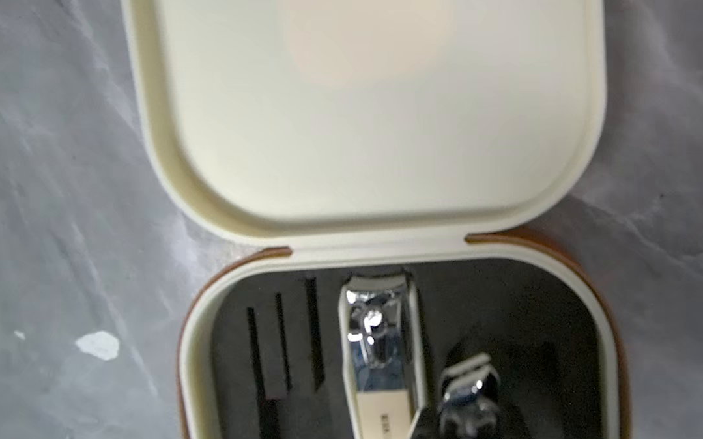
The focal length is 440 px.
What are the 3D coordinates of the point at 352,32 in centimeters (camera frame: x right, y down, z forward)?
(0.1, -4.2, 10.4)

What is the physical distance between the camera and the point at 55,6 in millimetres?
134

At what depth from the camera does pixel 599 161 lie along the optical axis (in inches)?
3.97

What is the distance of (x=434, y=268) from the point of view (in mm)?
105

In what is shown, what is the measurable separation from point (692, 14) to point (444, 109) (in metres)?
0.065

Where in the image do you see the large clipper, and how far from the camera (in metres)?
(382, 363), 0.110 metres

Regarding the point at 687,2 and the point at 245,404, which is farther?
the point at 245,404

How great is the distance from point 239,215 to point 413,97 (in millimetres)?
55

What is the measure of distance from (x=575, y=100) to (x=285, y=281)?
0.274 ft

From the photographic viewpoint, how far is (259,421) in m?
0.125

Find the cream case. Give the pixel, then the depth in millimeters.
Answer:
(196,343), 123 millimeters

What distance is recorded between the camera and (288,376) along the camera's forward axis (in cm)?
12.2

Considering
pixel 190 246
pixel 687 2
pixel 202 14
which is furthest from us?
pixel 190 246

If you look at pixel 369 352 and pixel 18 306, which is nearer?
pixel 369 352

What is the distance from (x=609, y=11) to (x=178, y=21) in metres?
0.107

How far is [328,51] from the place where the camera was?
0.349 feet

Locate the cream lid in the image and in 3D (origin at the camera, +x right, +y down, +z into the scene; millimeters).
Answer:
[372,38], at (6, -40, 103)

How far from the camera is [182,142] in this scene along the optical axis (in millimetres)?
126

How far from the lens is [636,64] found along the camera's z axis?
0.309 feet

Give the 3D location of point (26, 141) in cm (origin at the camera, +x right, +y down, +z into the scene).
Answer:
(-8.8, -2.1, 14.5)
